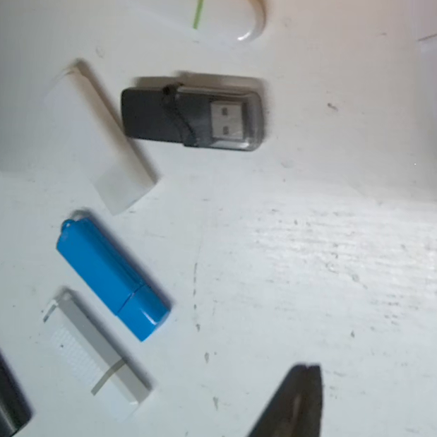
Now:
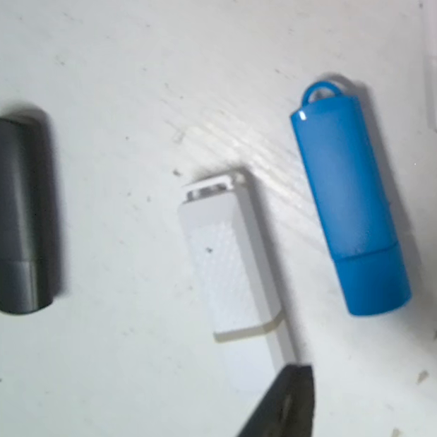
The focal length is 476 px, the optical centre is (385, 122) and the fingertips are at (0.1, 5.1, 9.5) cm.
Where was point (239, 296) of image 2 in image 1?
[87, 363]
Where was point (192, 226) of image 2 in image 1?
[49, 336]
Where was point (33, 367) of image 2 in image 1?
out of view
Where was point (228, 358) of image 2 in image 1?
[103, 401]
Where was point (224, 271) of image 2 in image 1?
[74, 353]
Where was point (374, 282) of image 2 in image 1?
[140, 314]
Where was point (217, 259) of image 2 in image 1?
[67, 348]
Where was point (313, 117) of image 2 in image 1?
[65, 240]
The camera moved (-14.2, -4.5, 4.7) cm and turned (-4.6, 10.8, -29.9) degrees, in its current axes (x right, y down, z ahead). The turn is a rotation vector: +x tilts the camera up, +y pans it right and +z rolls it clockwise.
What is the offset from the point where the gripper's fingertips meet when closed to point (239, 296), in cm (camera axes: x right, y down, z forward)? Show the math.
Same point in image 1: (87, 363)
Lens distortion: small
With the camera's turn undone = (87, 363) rotated by (4.6, -10.8, 29.9) degrees = (-132, 127)
Parallax in x = -132 - 239 = -371 px
Pixels from centre = -132 - 385 = -517 px
Depth = (focal length * move right - pixels from centre * move ahead) / parallax = (476 * (-14.2) - (-517) * 4.7) / (-371) = (-6759.2 - (-2429.9)) / (-371) = -4329.3 / (-371) = 11.7 cm
Right of the camera ≈ -3.6 cm
Down from the camera ≈ 4.0 cm
From the fingertips = (right, down, depth) - fingertips = (-3.6, 4.0, 11.7) - (0.1, 5.1, 9.5) = (-3.7, -1.1, 2.2) cm
Would the fingertips close on that exact spot? no
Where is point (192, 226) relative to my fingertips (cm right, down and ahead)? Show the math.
Same point in image 1: (49, 336)
Lens distortion: small
With the camera's turn undone = (49, 336) rotated by (4.6, -10.8, 29.9) degrees = (-165, 77)
Parallax in x = -165 - 192 = -357 px
Pixels from centre = -165 - 385 = -550 px
Depth = (focal length * move right - pixels from centre * move ahead) / parallax = (476 * (-14.2) - (-550) * 4.7) / (-357) = (-6759.2 - (-2585)) / (-357) = -4174.2 / (-357) = 11.7 cm
Right of the camera ≈ -4.8 cm
Down from the camera ≈ 2.4 cm
From the fingertips = (right, down, depth) - fingertips = (-4.8, 2.4, 11.7) - (0.1, 5.1, 9.5) = (-4.9, -2.7, 2.2) cm
Would the fingertips close on that exact spot? no
